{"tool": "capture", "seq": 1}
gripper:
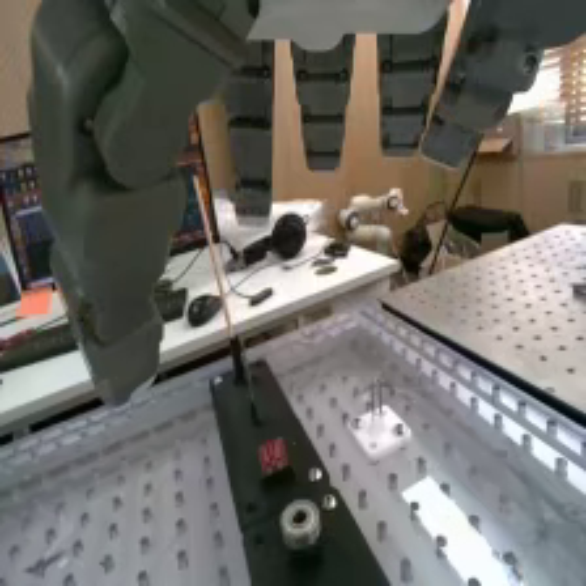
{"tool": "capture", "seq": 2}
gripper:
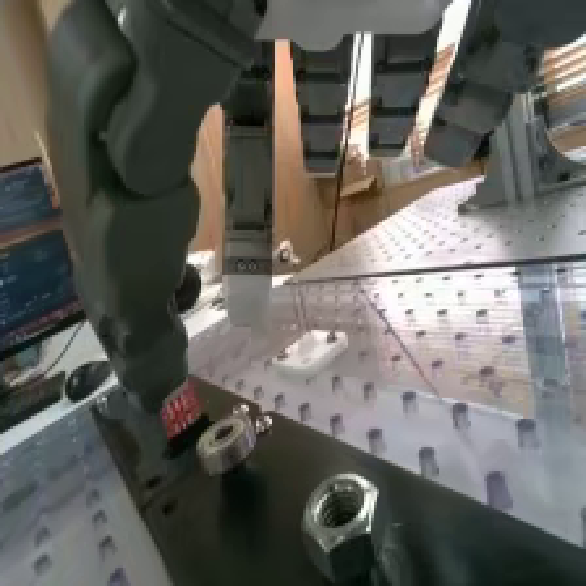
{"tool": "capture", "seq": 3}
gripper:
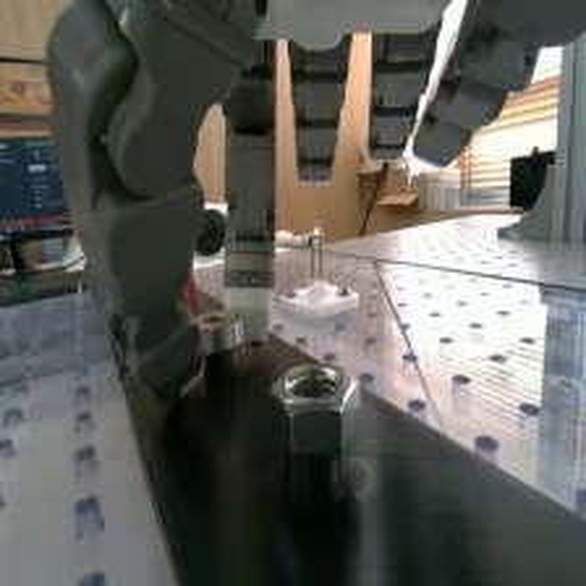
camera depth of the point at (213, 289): 31.1 centimeters
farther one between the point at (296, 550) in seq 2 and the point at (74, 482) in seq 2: The point at (74, 482) in seq 2
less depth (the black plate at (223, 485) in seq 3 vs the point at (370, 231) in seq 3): The black plate at (223, 485) in seq 3
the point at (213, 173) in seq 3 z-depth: 253.8 centimeters
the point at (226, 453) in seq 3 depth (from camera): 9.9 centimeters
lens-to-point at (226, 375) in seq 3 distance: 14.1 centimeters
